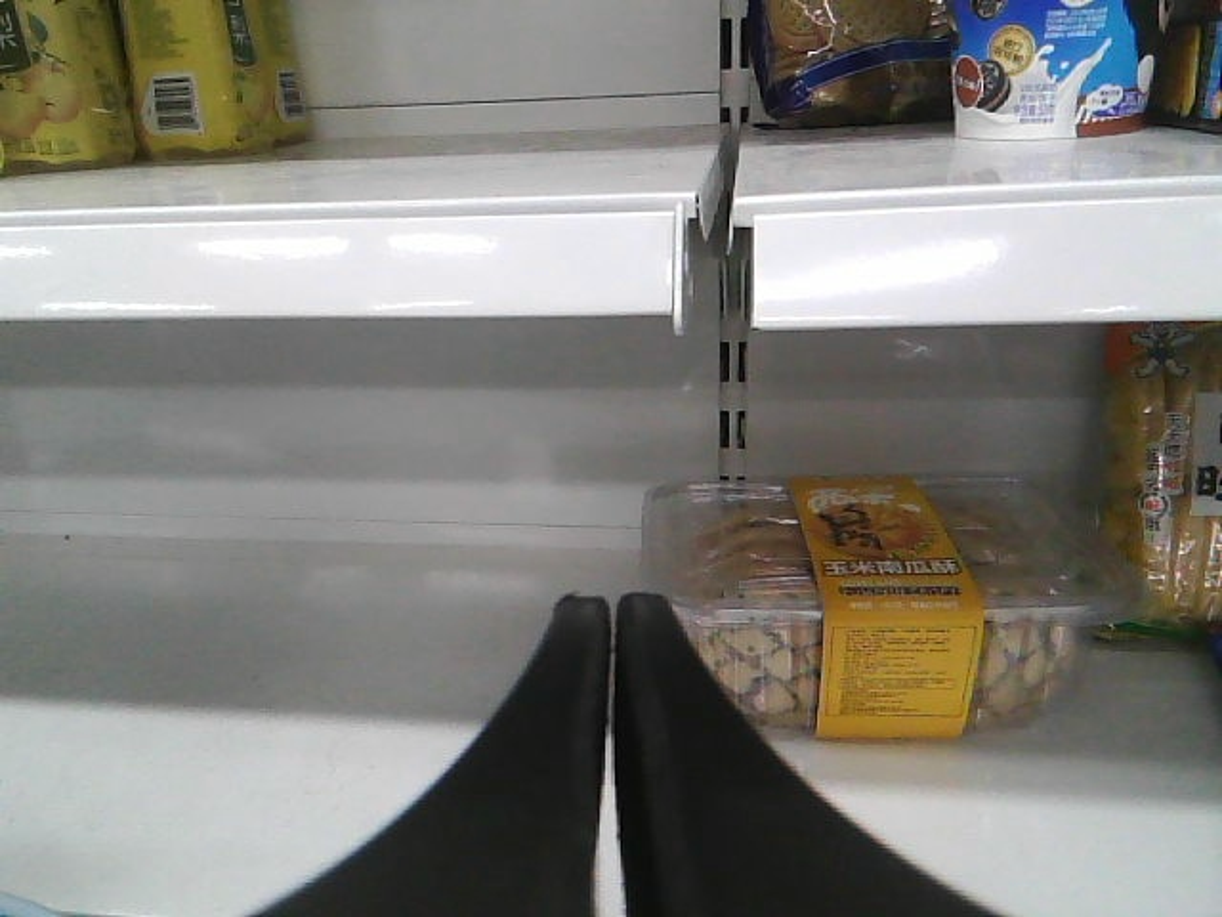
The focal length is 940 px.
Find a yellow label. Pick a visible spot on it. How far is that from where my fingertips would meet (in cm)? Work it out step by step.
Where the fingertips would meet: at (612, 664), depth ≈ 12.0 cm
Yellow label: at (898, 587), depth ≈ 44.7 cm
Ahead = object depth - fingertip depth = 44.7 - 12.0 = 32.7 cm
Right of the fingertips ≈ 13.5 cm
Down from the fingertips ≈ 4.5 cm
Distance = sqrt(ahead^2 + right^2 + down^2) = sqrt(32.7^2 + 13.5^2 + 4.5^2) = 35.7 cm
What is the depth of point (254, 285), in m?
0.277
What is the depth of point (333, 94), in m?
0.600
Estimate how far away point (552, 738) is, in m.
0.083
